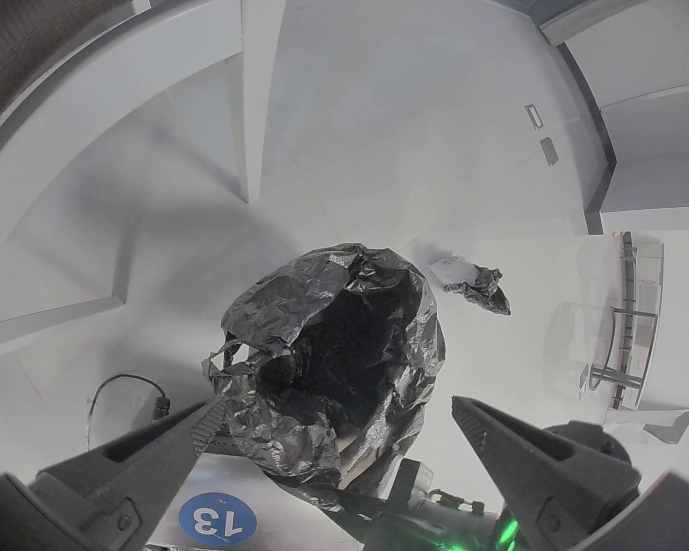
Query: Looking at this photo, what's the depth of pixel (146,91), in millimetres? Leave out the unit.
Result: 80
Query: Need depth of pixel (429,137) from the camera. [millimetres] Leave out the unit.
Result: 575
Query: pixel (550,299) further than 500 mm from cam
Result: yes
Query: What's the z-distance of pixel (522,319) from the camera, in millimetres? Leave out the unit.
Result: 745
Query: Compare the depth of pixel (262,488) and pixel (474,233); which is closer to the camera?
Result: pixel (262,488)
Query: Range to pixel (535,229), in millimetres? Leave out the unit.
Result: 757
